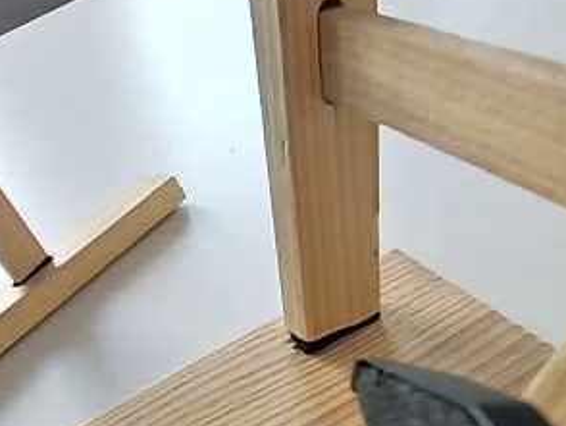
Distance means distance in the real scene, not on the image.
Report the point-to-point distance between pixel 303,157 and pixel 156,309. A rough figure will do. Don't use digits.
=> Fifteen centimetres.
Quick one: depth of pixel 276,201? A rough figure will do. Don't use digits.
=> Twenty-two centimetres.
Nearer to camera: pixel 74,239, or pixel 303,157?
=> Pixel 303,157.
Distance of pixel 332,45 from the lens? A rough figure will do. Don't use digits.
=> Nineteen centimetres.
How much larger is the depth of pixel 156,309 than that of pixel 303,405? A rough figure will do. Don't use digits.
=> Ten centimetres.
How far does the camera sit from pixel 102,93? A rough figure will do. Don't use digits.
=> Fifty-six centimetres.
